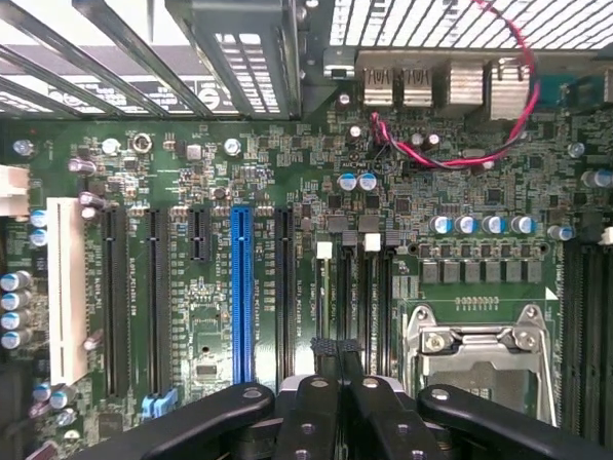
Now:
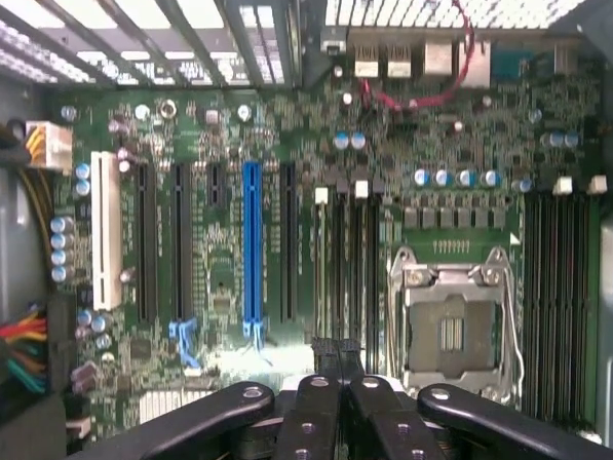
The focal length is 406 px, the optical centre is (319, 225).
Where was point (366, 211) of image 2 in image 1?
[377, 264]
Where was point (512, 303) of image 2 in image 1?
[549, 370]
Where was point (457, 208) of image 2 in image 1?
[484, 259]
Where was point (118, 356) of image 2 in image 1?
[84, 434]
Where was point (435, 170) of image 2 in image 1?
[459, 215]
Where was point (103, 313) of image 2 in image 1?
[63, 388]
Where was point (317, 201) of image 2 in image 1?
[320, 256]
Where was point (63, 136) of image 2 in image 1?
[15, 176]
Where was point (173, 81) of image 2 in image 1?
[146, 110]
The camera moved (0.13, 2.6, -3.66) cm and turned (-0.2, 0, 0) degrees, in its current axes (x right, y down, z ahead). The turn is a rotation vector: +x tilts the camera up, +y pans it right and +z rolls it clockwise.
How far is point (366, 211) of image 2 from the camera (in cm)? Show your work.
Match in image 1: (377, 264)
Lens distortion: small
Corrected for the turn = (377, 264) rotated by (0.2, 0, 0) degrees = (377, 263)
Disparity in y = 263 - 211 = 52 px
Pixels from centre = 263 - 225 = 38 px
Depth = (focal length * move down - pixels from centre * move ahead) / disparity = (406 * 2.6 - 38 * (-3.66)) / 52 = (1055.6 - (-139.08)) / 52 = 1194.68 / 52 = 23.0 cm
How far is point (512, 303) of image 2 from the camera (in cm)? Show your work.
Match in image 1: (549, 370)
Lens distortion: small
Corrected for the turn = (549, 370) rotated by (0.2, 0, 0) degrees = (549, 368)
Disparity in y = 368 - 303 = 65 px
Pixels from centre = 368 - 225 = 143 px
Depth = (focal length * move down - pixels from centre * move ahead) / disparity = (406 * 2.6 - 143 * (-3.66)) / 65 = (1055.6 - (-523.38)) / 65 = 1578.98 / 65 = 24.3 cm
